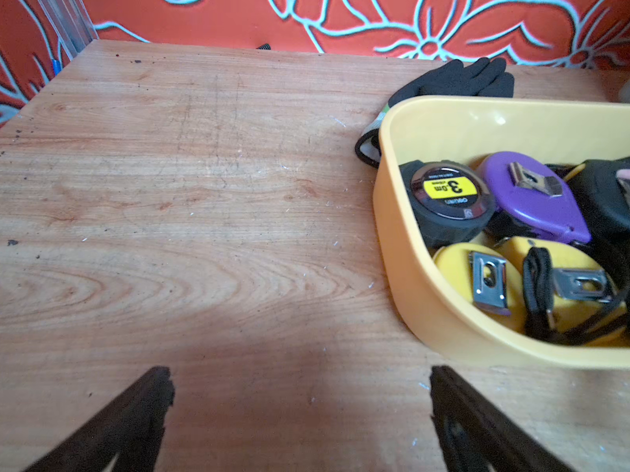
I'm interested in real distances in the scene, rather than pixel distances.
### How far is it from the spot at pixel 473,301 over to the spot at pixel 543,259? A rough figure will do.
around 0.04 m

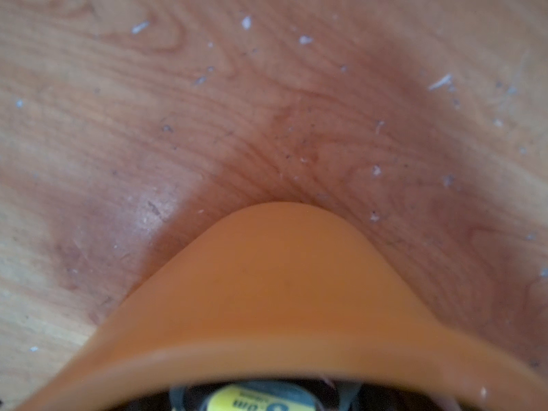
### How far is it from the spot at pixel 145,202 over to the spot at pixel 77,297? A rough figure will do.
around 0.06 m

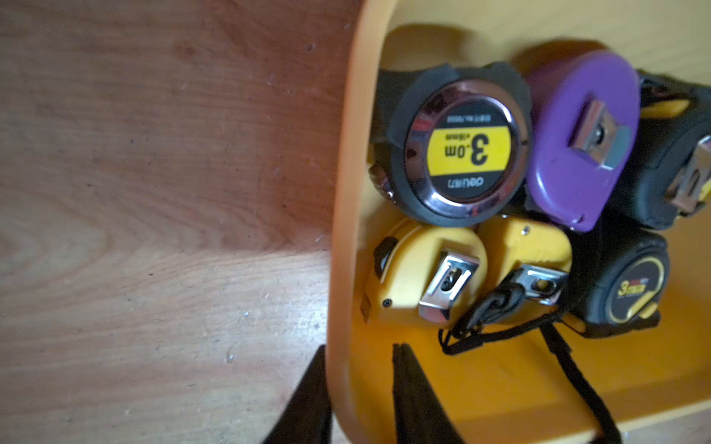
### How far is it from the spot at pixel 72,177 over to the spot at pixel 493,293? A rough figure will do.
around 0.19 m

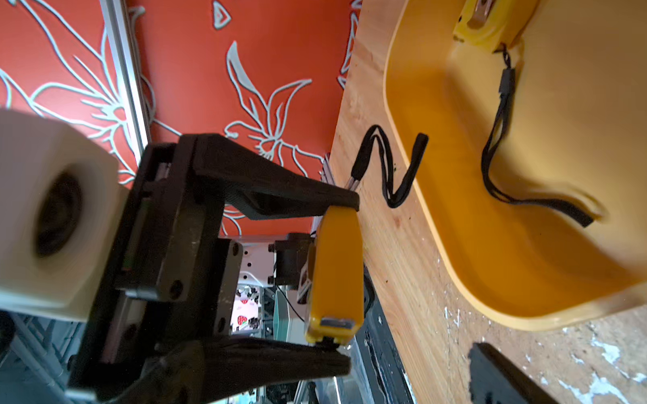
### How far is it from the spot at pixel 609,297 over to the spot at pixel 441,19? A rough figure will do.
around 0.24 m

